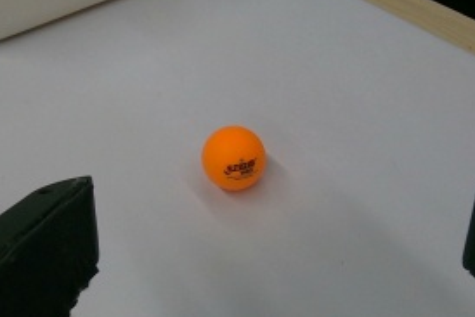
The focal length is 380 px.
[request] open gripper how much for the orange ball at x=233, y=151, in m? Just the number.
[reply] 0.038
